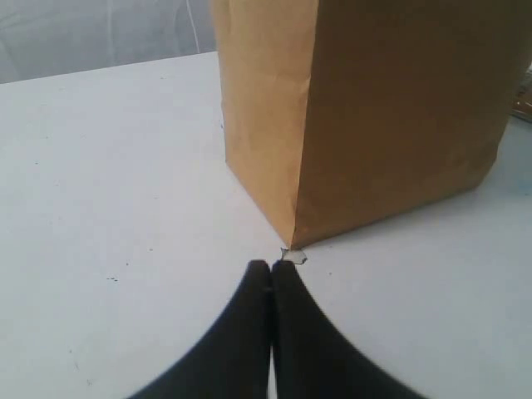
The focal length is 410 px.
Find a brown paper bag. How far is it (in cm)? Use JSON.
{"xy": [366, 107], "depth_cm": 24.8}
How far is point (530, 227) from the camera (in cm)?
33.5
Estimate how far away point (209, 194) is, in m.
0.391
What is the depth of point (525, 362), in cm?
24.2
